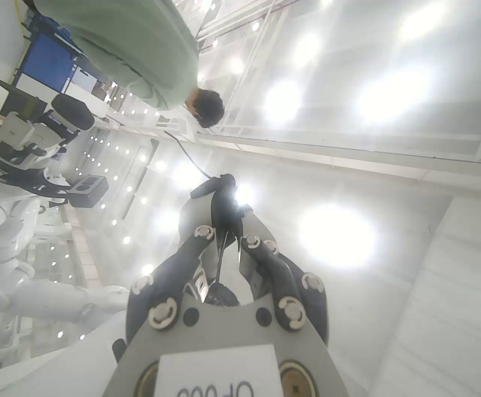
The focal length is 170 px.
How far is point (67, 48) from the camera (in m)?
3.679
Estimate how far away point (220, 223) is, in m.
0.112
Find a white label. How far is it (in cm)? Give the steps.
Pixel: (248, 371)
Opposite edges: (158, 370), (278, 370)
Apparent size = 278 − 158 = 120 px
True size ≈ 3.5 cm
Distance = focal length × true size / apparent size = 170 × 3.5 / 120 = 5.0 cm
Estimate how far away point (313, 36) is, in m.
4.152
